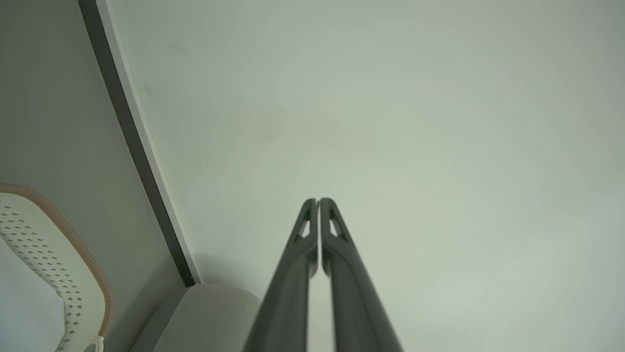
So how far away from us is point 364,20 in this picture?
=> 46.8 cm
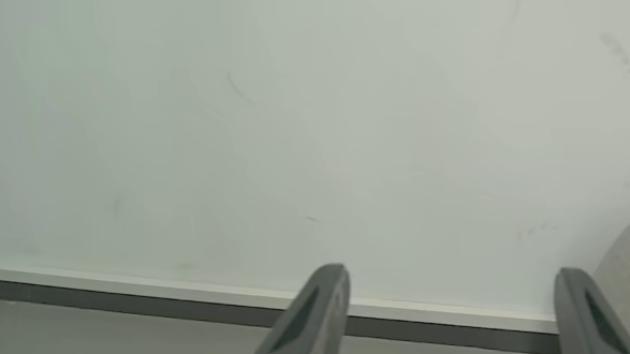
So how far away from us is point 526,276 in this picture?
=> 63.8 cm
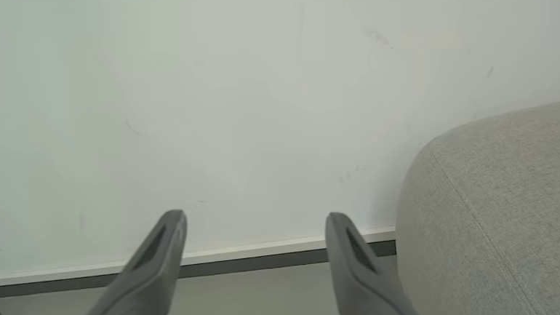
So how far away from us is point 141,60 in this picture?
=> 56.2 cm
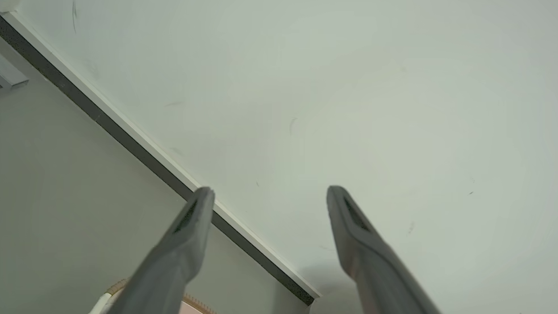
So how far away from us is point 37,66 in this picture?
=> 59.0 cm
